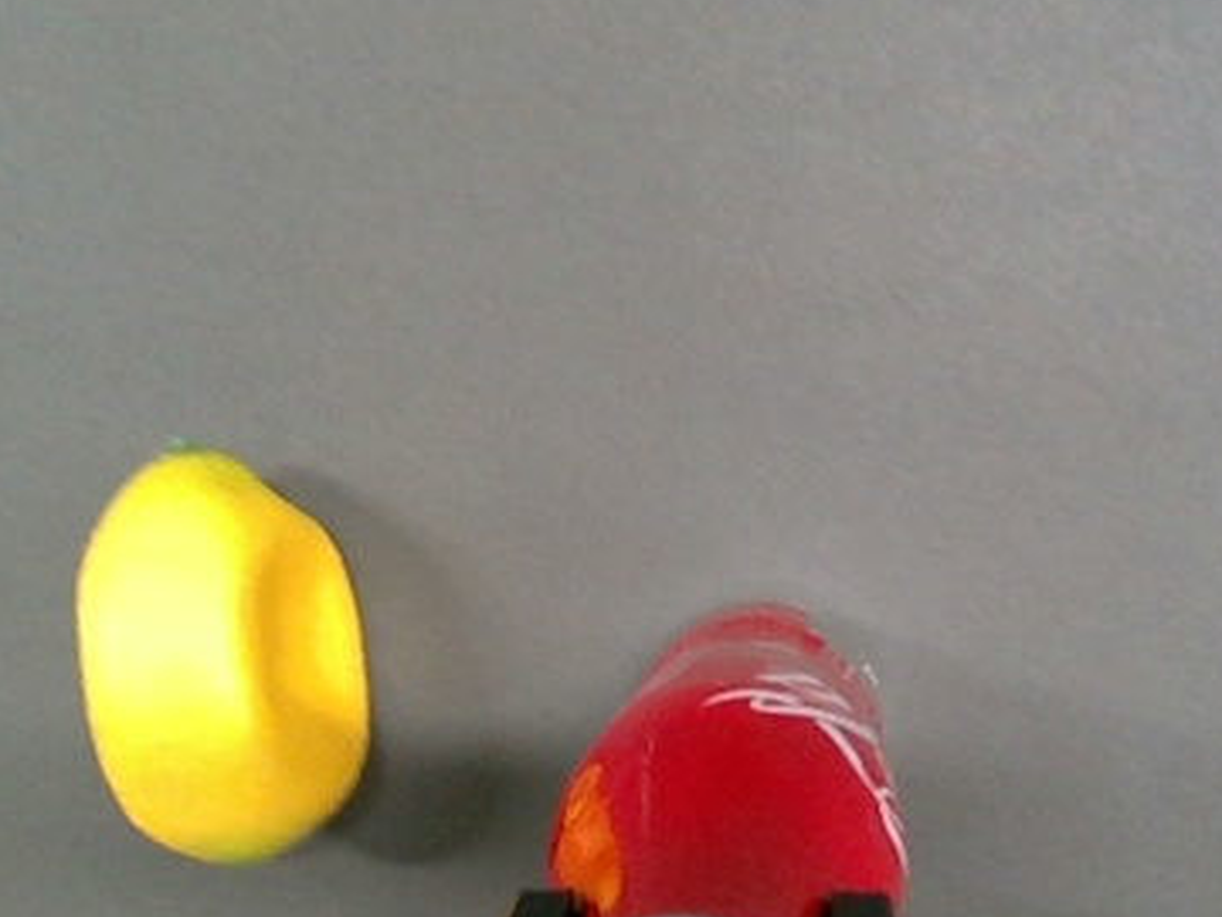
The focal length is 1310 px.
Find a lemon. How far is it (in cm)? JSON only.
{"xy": [222, 657], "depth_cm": 24.1}
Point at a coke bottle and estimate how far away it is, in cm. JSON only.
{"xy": [724, 823], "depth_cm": 14.9}
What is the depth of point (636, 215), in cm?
28.2
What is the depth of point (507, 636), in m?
0.29
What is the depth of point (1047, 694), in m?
0.28
